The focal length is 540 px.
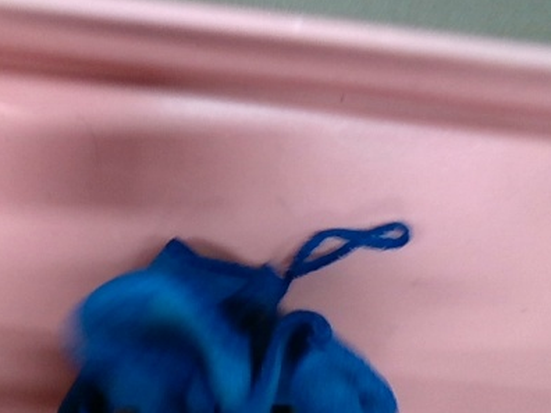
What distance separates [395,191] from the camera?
20.0 centimetres

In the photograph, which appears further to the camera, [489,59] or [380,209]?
[380,209]

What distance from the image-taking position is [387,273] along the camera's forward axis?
0.674ft

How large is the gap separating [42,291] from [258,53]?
5.20 inches

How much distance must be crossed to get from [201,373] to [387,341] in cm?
7.9

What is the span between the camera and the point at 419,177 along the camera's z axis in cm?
19.9

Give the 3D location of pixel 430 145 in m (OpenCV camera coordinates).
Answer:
(0.055, -0.022, 0.197)

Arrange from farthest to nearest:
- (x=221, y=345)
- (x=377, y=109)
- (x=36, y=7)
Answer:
(x=377, y=109), (x=221, y=345), (x=36, y=7)

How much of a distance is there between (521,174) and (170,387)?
14.4 centimetres

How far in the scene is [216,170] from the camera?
0.196 m

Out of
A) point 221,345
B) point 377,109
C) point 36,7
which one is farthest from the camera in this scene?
point 377,109

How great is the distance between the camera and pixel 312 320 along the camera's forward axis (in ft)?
0.606

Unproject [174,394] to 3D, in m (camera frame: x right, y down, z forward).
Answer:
(-0.033, 0.061, 0.170)

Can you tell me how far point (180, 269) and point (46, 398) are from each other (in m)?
0.087

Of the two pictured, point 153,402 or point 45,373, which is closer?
point 153,402

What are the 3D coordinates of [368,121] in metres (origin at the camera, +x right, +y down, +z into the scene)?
(0.032, -0.030, 0.194)

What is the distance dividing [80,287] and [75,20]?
0.123m

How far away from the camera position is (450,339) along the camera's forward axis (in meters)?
0.211

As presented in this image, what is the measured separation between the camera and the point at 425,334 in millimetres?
211

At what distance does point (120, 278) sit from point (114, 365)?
2.9cm

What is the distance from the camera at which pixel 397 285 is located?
20.7 centimetres

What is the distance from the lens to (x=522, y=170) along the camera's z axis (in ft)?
0.658

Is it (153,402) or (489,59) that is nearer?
(489,59)
